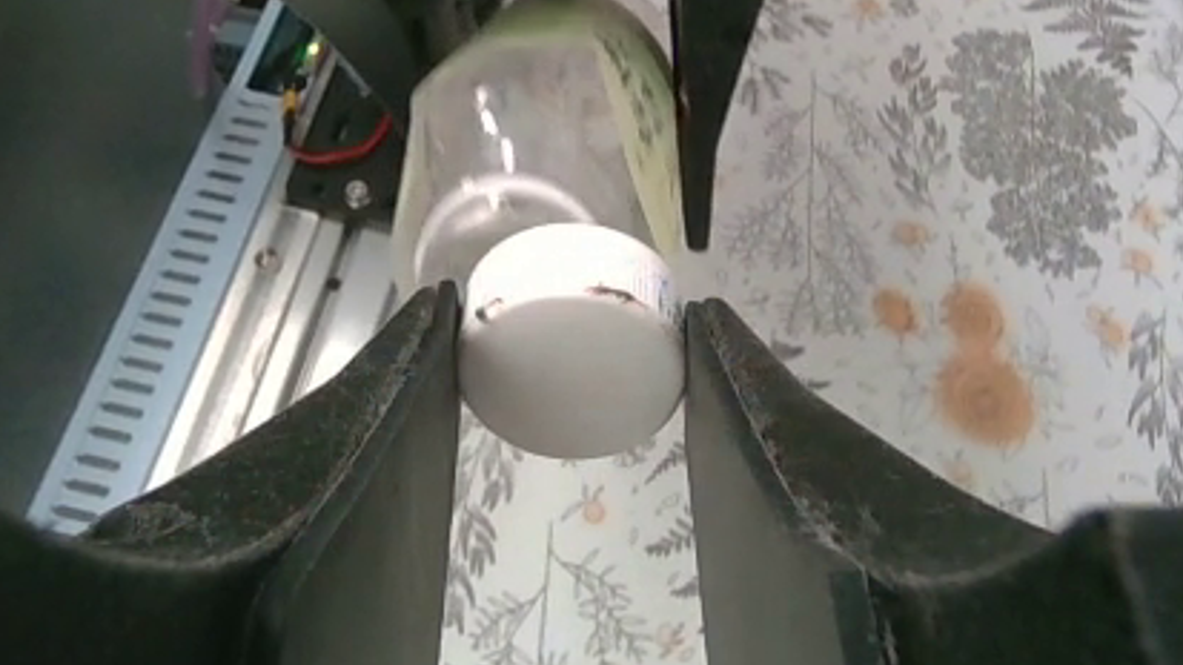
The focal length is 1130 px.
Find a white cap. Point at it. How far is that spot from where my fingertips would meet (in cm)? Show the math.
Where the fingertips would meet: pixel (573, 321), depth ≈ 14.9 cm
White cap: pixel (574, 331), depth ≈ 13.5 cm
Forward = object depth - fingertip depth = 13.5 - 14.9 = -1.4 cm
Right of the fingertips ≈ 0.0 cm
Down from the fingertips ≈ -0.1 cm
Straight-line distance = √(forward² + right² + down²) = √((-1.4)² + 0.0² + (-0.1)²) = 1.4 cm
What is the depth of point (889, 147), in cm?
58.6
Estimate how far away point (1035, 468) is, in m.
0.50
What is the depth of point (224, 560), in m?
0.06
